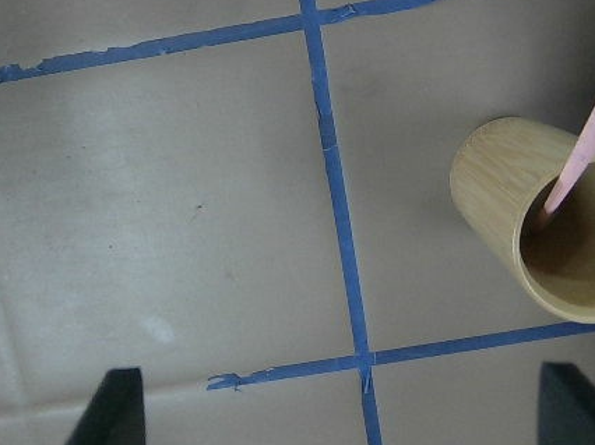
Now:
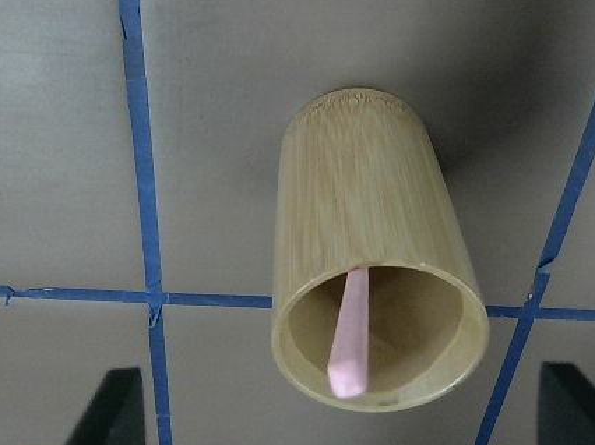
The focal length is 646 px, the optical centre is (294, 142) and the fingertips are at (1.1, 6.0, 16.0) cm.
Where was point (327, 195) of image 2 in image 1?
[516, 156]
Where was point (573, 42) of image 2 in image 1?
out of view
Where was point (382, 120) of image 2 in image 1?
[531, 124]
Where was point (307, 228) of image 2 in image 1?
[511, 175]
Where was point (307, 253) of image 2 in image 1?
[522, 183]
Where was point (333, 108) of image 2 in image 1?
[488, 129]
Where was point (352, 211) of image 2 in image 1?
[541, 151]
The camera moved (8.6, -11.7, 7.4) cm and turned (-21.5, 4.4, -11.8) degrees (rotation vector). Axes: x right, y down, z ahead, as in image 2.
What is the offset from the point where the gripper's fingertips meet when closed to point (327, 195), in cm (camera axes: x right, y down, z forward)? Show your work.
Same point in image 1: (516, 156)
Lens distortion: small
Without the rotation = (516, 156) rotated by (21.5, -4.4, 11.8) degrees = (489, -49)
Shift in y = -49 - 195 = -244 px
Pixels from centre = -49 - 142 = -191 px
Depth = (focal length * move down - pixels from centre * move ahead) / shift = (646 * (-11.7) - (-191) * 7.4) / (-244) = (-7558.2 - (-1413.4)) / (-244) = -6144.8 / (-244) = 25.2 cm
Right of the camera = (x - centre x) * depth / focal length = (327 - 294) * 25.2 / 646 = 1.3 cm
Down from the camera = (y - centre y) * depth / focal length = (195 - 142) * 25.2 / 646 = 2.1 cm
From the fingertips = (right, down, depth) - fingertips = (1.3, 2.1, 25.2) - (1.1, 6.0, 16.0) = (0.2, -3.9, 9.2) cm
Between the fingers? no
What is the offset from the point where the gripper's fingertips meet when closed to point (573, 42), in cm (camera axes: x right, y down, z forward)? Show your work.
Same point in image 1: out of view, so can't triangulate
Depth by eye: about 31.0 cm
Right of the camera = (x - centre x) * depth / focal length = (573 - 294) * 31.0 / 646 = 13.4 cm
Down from the camera = (y - centre y) * depth / focal length = (42 - 142) * 31.0 / 646 = -4.8 cm
From the fingertips = (right, down, depth) - fingertips = (13.4, -4.8, 31.0) - (1.1, 6.0, 16.0) = (12.3, -10.8, 15.0) cm
Between the fingers? no
